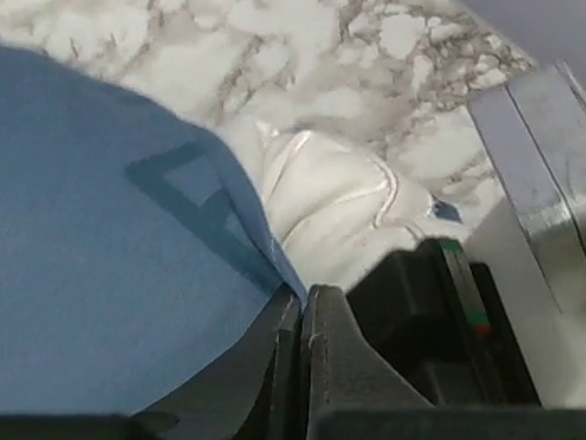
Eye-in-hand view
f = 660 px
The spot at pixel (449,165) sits 556 millimeters from the camera.
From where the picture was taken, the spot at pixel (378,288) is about 173 millimeters away.
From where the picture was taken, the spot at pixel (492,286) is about 174 millimeters away.
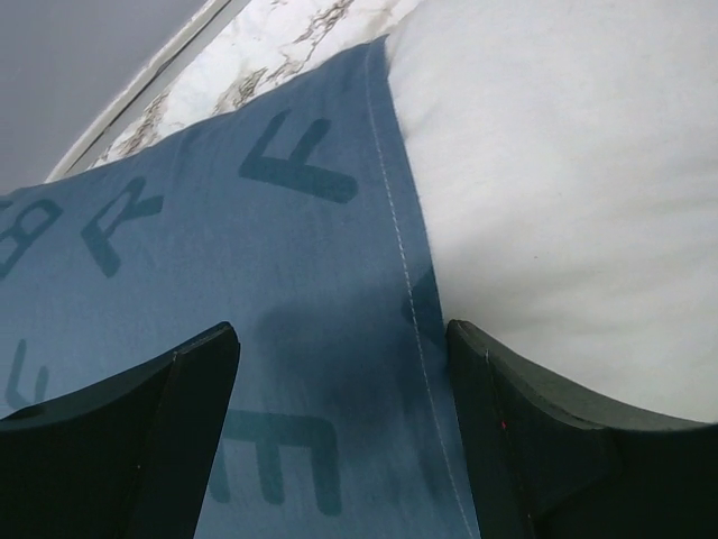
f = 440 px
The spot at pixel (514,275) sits 142 millimeters from the camera.
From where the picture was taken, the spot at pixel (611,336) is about 140 millimeters away.
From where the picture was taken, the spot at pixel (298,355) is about 160 millimeters away.
